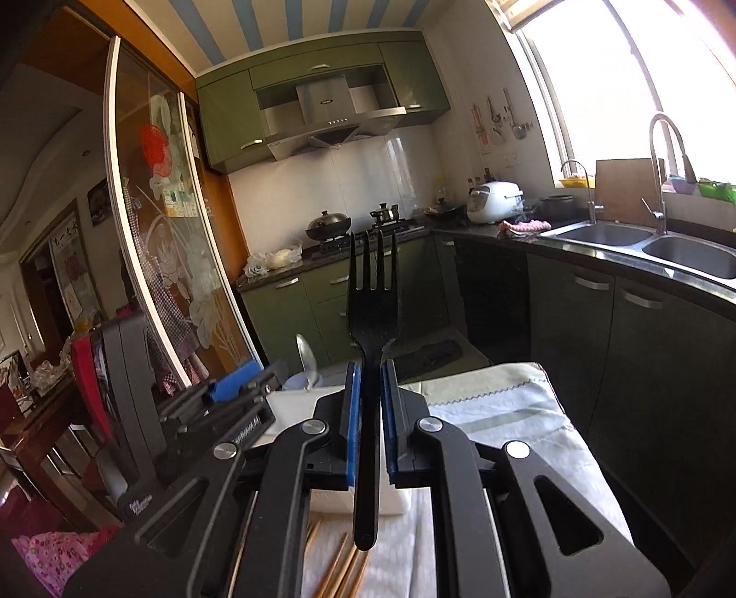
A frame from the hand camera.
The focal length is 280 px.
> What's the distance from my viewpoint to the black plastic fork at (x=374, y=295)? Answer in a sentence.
From where the picture was taken, the black plastic fork at (x=374, y=295) is about 0.4 ft away.
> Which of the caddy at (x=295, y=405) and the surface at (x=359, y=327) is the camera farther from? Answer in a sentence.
Given the caddy at (x=295, y=405) and the surface at (x=359, y=327), the farther one from the lens is the caddy at (x=295, y=405).
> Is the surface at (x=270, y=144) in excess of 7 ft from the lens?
no
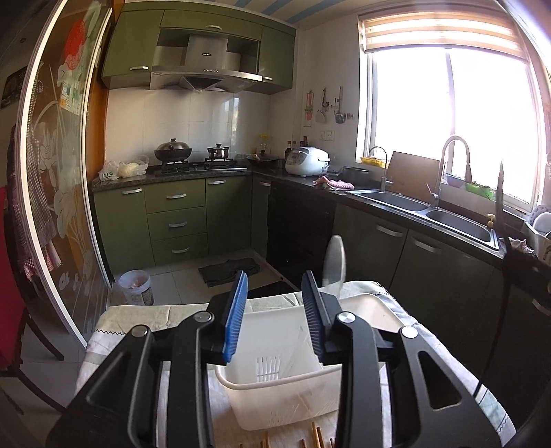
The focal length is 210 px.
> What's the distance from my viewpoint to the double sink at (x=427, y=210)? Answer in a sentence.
From where the picture was taken, the double sink at (x=427, y=210) is about 2.8 ft away.
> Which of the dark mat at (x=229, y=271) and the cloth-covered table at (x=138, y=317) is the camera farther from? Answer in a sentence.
Given the dark mat at (x=229, y=271) and the cloth-covered table at (x=138, y=317), the farther one from the lens is the dark mat.
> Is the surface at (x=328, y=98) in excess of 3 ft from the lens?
yes
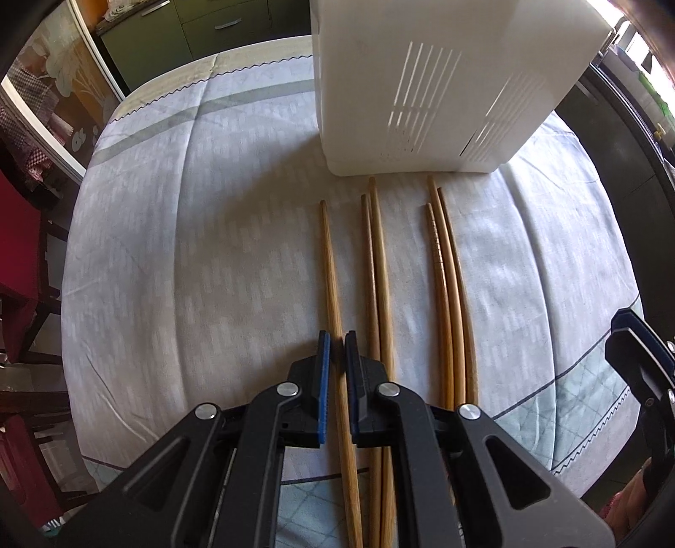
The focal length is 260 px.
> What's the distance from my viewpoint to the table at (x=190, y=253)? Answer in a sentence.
From where the picture was taken, the table at (x=190, y=253) is about 0.5 ft away.
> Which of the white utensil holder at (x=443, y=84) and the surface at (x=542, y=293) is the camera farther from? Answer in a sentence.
Given the white utensil holder at (x=443, y=84) and the surface at (x=542, y=293), the farther one from the lens is the surface at (x=542, y=293).
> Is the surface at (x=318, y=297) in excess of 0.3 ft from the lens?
yes
